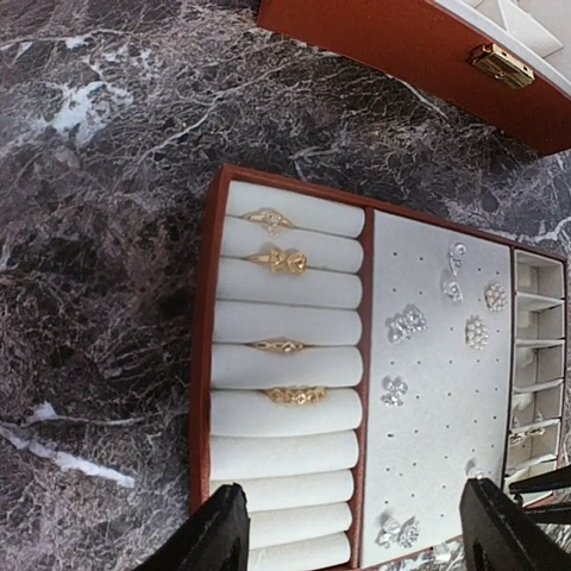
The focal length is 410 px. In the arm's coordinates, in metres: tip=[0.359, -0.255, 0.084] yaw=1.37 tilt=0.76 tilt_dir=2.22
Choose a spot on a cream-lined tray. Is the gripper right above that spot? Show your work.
Cream-lined tray: at (361, 386)
Where the gripper would land: (284, 458)
Error right in the picture ≈ 0.031 m
Error up in the picture ≈ 0.024 m
Picture right, in the arm's axes = (cos(yaw), sin(yaw)) = (cos(1.37), sin(1.37)) = (0.199, 0.980)
Picture up, in the arm's axes = (-sin(yaw), cos(yaw)) = (-0.980, 0.199)
Move = error right × picture right + error up × picture up = 0.031 × (0.199, 0.980) + 0.024 × (-0.980, 0.199) = (-0.017, 0.035) m
Goal = tip + move = (0.359, -0.255) + (-0.017, 0.035) = (0.342, -0.220) m
Length of the move = √((-0.017)² + 0.035²) = 0.039 m
Lined up (within 0.02 m)? 0.039 ≥ 0.02, so no
